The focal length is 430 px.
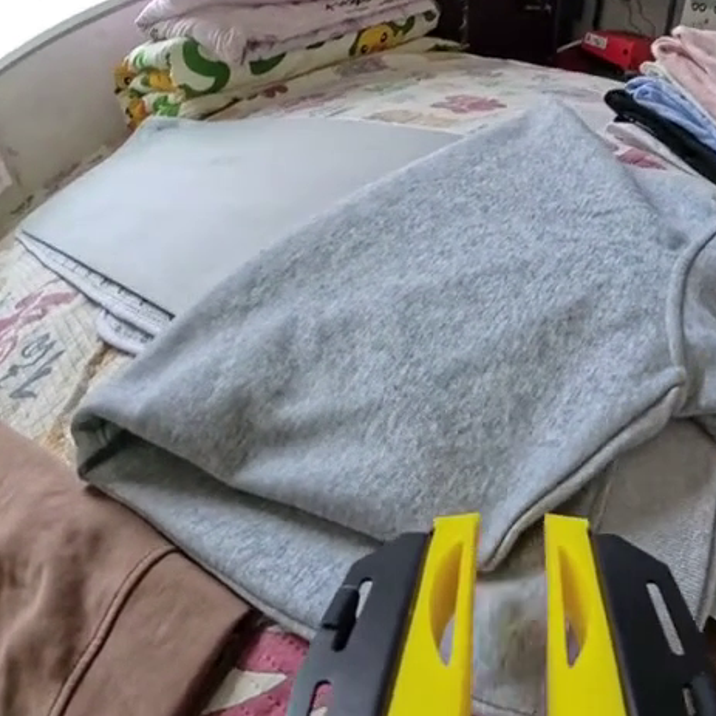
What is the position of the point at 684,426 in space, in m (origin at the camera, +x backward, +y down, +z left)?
(-0.241, 0.034, -0.221)

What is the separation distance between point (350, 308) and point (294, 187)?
36.5 cm

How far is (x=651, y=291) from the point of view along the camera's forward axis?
11.40 inches

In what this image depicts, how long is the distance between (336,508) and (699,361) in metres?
0.265

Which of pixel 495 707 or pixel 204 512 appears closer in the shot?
pixel 495 707

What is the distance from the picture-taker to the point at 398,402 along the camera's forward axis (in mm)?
288

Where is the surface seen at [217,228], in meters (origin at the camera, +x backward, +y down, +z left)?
(-0.609, -0.183, 0.197)

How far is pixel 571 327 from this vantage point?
0.953 ft

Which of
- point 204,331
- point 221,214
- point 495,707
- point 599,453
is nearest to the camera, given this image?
point 495,707

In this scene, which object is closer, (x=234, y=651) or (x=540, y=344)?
(x=234, y=651)

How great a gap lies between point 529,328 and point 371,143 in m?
0.579

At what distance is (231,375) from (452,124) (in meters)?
0.772

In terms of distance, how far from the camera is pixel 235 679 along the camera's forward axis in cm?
21.4

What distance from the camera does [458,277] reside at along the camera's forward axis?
0.356 meters

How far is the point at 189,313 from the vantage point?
0.389m

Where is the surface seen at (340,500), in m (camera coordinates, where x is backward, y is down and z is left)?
(-0.259, 0.084, 0.012)

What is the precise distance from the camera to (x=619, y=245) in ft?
1.143

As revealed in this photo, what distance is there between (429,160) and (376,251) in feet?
0.646

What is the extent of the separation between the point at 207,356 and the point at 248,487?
0.113m

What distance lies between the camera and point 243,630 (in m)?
0.236

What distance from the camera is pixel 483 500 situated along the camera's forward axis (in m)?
0.235

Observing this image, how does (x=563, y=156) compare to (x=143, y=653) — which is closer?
(x=143, y=653)

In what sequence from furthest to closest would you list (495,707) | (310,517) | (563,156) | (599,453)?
(563,156) > (310,517) > (599,453) > (495,707)
